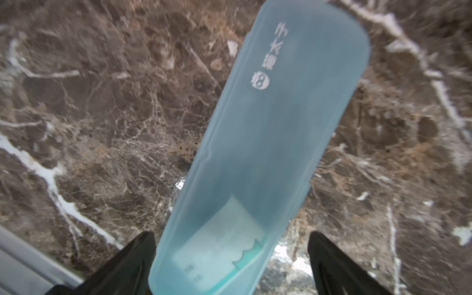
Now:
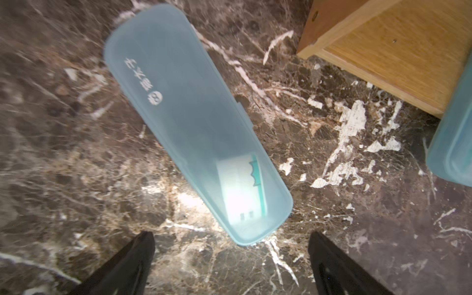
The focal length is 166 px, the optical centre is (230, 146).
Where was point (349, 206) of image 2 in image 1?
out of view
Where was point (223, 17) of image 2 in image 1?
[436, 12]
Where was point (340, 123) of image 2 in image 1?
out of view
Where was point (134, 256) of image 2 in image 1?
on the gripper
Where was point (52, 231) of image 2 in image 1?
[153, 221]
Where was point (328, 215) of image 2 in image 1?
out of view
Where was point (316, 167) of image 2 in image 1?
out of view
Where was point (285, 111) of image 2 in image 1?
out of view
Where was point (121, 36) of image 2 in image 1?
[319, 11]
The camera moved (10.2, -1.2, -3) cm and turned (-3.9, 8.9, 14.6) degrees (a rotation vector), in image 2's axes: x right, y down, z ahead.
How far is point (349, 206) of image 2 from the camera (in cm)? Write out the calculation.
Same point in image 1: out of view, so can't triangulate
Depth: about 20.1 cm
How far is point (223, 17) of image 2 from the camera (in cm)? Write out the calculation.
Same point in image 1: (436, 12)
Lens distortion: small, but non-square pixels can throw off triangulation
Depth: about 15.4 cm
